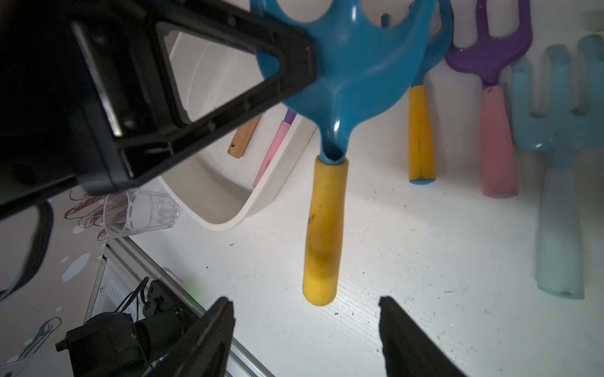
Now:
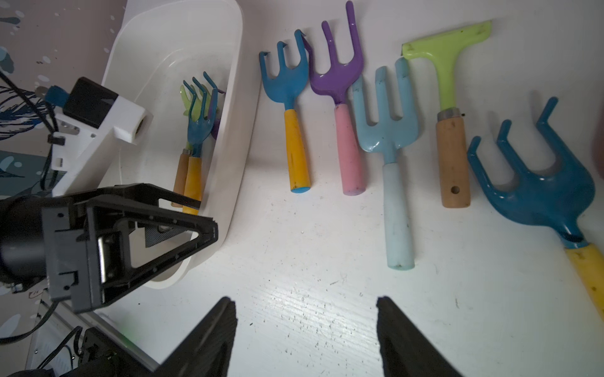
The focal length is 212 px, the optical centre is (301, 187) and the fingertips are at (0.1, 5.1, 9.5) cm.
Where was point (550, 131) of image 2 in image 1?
out of view
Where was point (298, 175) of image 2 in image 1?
[426, 164]
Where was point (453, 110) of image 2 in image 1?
out of view
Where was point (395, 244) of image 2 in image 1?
[562, 267]
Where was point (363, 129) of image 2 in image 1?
[524, 120]
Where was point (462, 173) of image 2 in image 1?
out of view
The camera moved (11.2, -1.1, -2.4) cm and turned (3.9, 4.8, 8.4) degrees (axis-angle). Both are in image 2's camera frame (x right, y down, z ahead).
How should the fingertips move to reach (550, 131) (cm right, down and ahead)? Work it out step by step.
In image 1: out of view, so can't triangulate
Depth by eye ≈ 18.7 cm
Right of the camera ≈ 22.1 cm
Down from the camera ≈ -4.6 cm
Offset = (right, down, depth) - fingertips = (22.1, -4.6, 18.7) - (0.1, 5.1, 9.5) = (22.0, -9.7, 9.2) cm
Would closing now pinch that exact spot? no
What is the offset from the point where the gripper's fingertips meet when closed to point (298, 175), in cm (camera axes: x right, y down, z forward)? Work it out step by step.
In image 1: (426, 164)
Lens distortion: small
Corrected for the turn = (426, 164) rotated by (-3.9, -4.8, -8.4) degrees = (399, 163)
Disparity in x = 399 - 298 = 101 px
Pixels from centre = 399 - 301 = 98 px
Depth = (focal length · move right - pixels from centre · move ahead) / disparity = (212 · 11.2 - 98 · (-2.4)) / 101 = (2374.4 - (-235.2)) / 101 = 2609.6 / 101 = 25.8 cm
Right of the camera = (x - centre x) · depth / focal length = (298 - 301) · 25.8 / 212 = -0.4 cm
Down from the camera = (y - centre y) · depth / focal length = (175 - 187) · 25.8 / 212 = -1.5 cm
Offset = (right, down, depth) - fingertips = (-0.4, -1.5, 25.8) - (0.1, 5.1, 9.5) = (-0.5, -6.6, 16.3) cm
Would closing now pinch that exact spot? no
